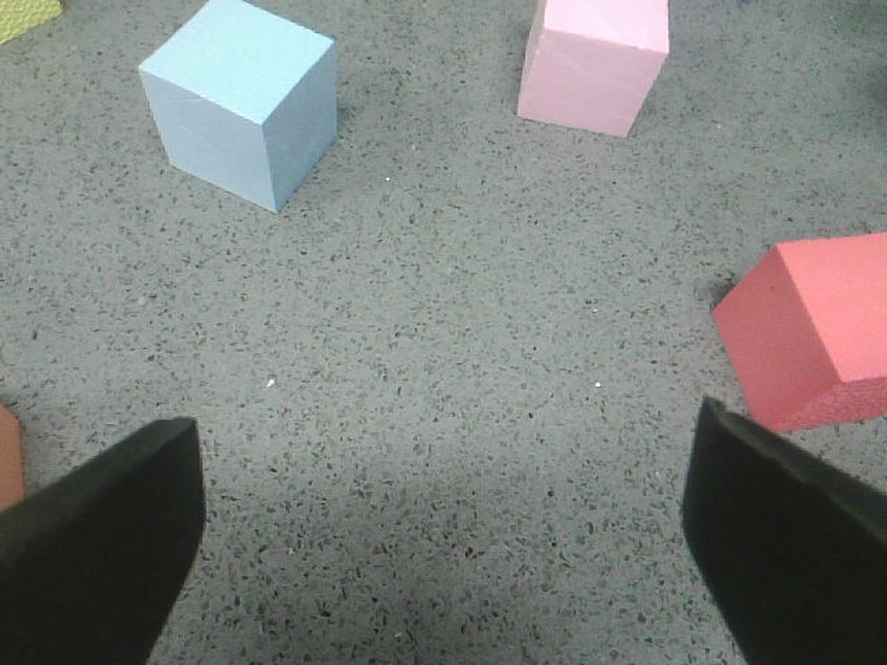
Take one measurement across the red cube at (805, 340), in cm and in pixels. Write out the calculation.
Real size ≈ 7.9 cm
Opposite edges: (796, 242), (813, 425)
Size in pixels = √((813 − 796)² + (425 − 242)²) = 184 px
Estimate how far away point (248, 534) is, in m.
0.26
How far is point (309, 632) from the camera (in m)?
0.24
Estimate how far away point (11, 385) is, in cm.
27.3
